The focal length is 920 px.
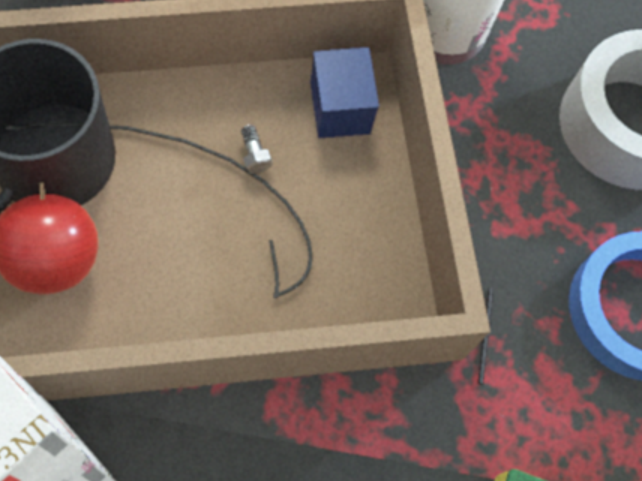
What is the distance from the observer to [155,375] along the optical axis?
57.6 centimetres

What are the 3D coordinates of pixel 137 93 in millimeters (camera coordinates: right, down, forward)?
(-140, -112, 691)

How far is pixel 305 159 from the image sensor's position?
2.241 ft

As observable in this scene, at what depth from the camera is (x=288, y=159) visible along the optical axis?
68.2cm

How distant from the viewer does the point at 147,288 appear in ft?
2.094

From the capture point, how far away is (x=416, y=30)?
645 millimetres

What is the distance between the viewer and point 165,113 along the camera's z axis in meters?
0.687

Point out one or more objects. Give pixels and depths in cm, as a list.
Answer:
- bolt [255,152]: 65.5 cm
- block [344,93]: 65.6 cm

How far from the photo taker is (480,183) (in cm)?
69.1

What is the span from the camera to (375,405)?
627mm
